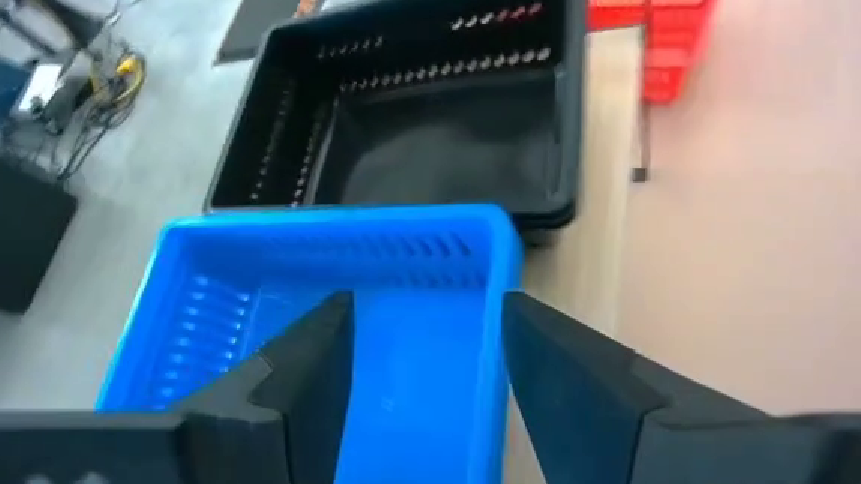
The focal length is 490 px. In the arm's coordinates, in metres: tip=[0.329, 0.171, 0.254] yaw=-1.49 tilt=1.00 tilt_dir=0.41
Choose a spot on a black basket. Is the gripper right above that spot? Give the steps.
Black basket: at (413, 101)
Going straight down, the gripper lands at: (586, 452)
Error right in the image ≈ -0.036 m
Error up in the image ≈ 0.166 m
Image right, in the arm's axes = (cos(yaw), sin(yaw)) = (cos(-1.49), sin(-1.49)) = (0.081, -0.997)
Image up, in the arm's axes = (-sin(yaw), cos(yaw)) = (0.997, 0.081)
Move = error right × image right + error up × image up = -0.036 × (0.081, -0.997) + 0.166 × (0.997, 0.081) = (0.163, 0.049) m
Target = tip + move = (0.329, 0.171) + (0.163, 0.049) = (0.492, 0.220) m
Length of the move = √(0.163² + 0.049²) = 0.170 m
Lined up (within 0.02 m)? 0.170 ≥ 0.02, so no
